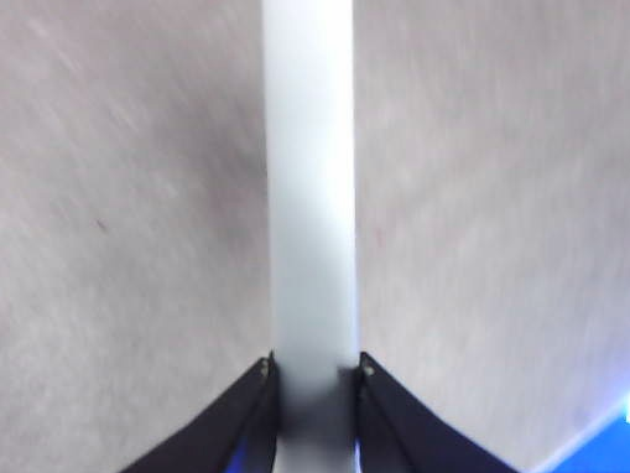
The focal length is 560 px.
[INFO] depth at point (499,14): 334 mm
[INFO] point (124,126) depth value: 334 mm
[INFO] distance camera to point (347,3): 111 mm
